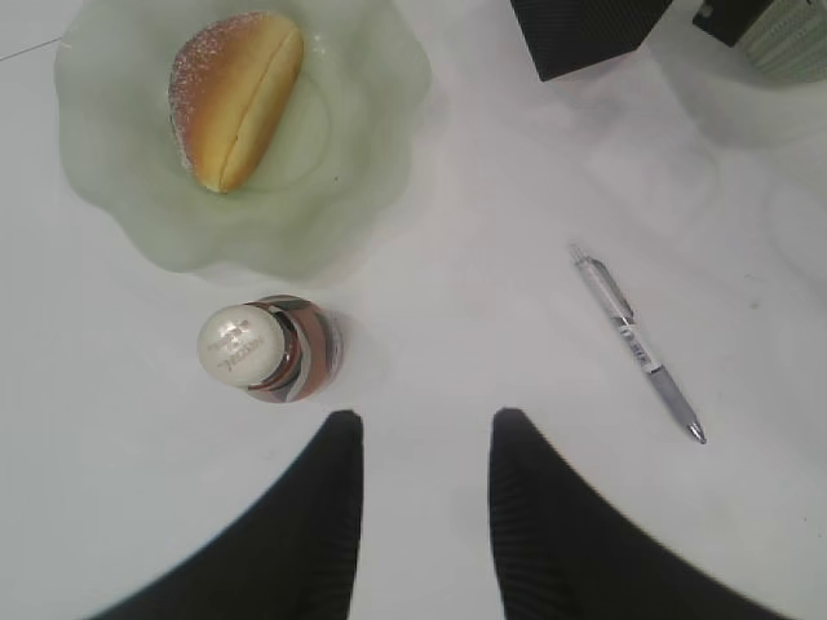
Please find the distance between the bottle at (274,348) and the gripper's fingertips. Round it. Around 6 inches, I'd say.
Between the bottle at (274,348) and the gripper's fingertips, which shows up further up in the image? In the image, the bottle at (274,348) appears further up.
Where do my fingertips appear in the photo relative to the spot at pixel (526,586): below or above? In the photo, the fingertips are above the spot at pixel (526,586).
